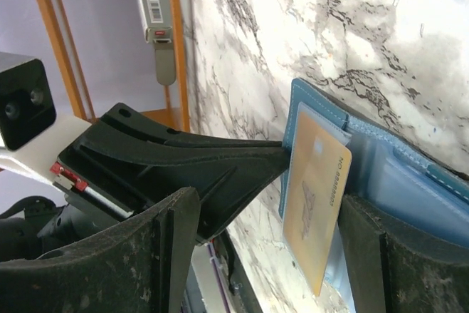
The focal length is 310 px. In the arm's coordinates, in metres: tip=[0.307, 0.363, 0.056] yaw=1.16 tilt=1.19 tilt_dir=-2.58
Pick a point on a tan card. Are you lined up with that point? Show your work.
Tan card: at (320, 164)
Spot straight below the gripper: (311, 183)
Offset right in the image: about 0.007 m
Offset up in the image: about 0.013 m
Image right, in the arm's axes = (cos(yaw), sin(yaw)) = (cos(1.16), sin(1.16)) = (0.399, 0.917)
Image up, in the arm's axes = (-sin(yaw), cos(yaw)) = (-0.917, 0.399)
Move = offset right * image right + offset up * image up = 0.007 * (0.399, 0.917) + 0.013 * (-0.917, 0.399) = (-0.009, 0.012) m
Target = tip + move = (0.307, 0.363) + (-0.009, 0.012) = (0.298, 0.375) m
Length of the move = sqrt((-0.009)^2 + 0.012^2) = 0.015 m
Lined up (within 0.02 m)? 0.015 < 0.02, so yes
